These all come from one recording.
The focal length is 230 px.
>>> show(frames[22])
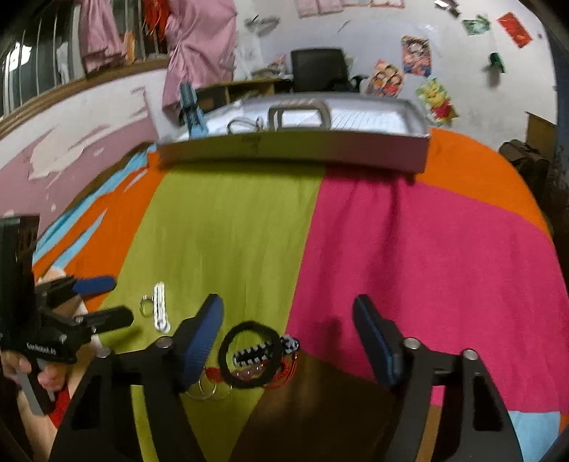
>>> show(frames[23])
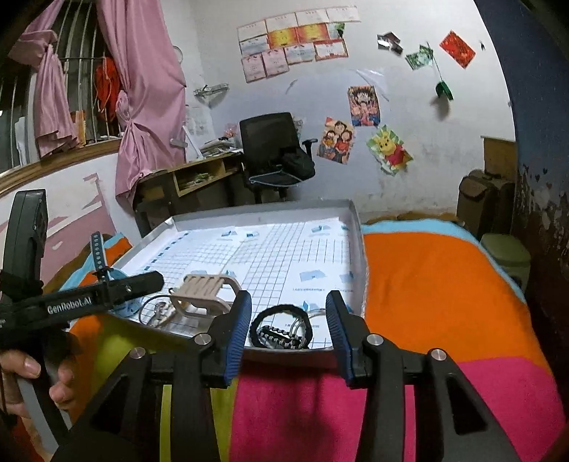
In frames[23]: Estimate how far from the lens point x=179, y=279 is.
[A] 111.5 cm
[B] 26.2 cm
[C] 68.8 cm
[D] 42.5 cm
B
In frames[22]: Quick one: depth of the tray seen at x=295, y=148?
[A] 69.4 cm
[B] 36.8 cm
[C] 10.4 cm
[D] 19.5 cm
D
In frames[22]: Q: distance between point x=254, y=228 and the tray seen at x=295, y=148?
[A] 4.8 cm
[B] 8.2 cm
B
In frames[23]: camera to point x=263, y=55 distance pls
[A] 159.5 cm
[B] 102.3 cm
A
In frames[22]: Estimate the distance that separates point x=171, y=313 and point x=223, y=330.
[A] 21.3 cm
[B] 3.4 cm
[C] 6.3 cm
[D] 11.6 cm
C
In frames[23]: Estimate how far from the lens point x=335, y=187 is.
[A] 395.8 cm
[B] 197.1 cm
B
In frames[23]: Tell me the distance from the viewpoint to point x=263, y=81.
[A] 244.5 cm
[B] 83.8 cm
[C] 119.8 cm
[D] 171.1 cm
D
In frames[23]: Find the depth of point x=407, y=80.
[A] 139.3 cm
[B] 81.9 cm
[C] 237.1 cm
A
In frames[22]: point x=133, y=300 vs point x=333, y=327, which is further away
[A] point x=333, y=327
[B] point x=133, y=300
B
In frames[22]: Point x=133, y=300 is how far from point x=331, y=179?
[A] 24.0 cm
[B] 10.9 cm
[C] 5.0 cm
A
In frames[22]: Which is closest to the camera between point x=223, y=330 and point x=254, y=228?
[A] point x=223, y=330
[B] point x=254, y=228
A
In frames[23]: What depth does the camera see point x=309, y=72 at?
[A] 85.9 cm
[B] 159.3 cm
B
